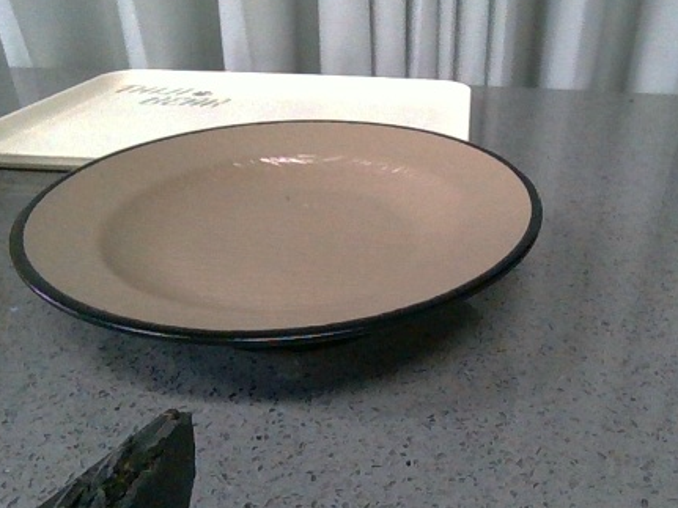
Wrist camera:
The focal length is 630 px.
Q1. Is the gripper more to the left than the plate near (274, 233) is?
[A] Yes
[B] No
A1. B

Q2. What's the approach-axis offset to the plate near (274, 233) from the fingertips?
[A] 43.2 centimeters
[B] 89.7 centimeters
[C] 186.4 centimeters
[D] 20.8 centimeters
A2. D

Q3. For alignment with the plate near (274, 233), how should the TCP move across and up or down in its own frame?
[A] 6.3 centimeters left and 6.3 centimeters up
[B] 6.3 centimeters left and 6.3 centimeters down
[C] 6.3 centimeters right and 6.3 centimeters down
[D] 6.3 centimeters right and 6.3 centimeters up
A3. B

